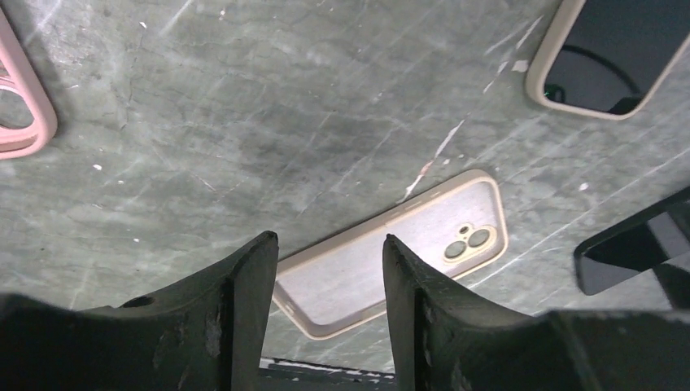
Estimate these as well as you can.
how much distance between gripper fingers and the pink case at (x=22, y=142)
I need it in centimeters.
13.2 centimeters

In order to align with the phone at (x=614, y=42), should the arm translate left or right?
Right

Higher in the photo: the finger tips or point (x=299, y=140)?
Point (x=299, y=140)

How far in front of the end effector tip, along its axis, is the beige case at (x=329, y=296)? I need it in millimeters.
19 millimeters

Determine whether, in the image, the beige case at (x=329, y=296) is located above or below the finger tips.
Below

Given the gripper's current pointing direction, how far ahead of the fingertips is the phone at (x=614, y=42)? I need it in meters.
0.084 meters

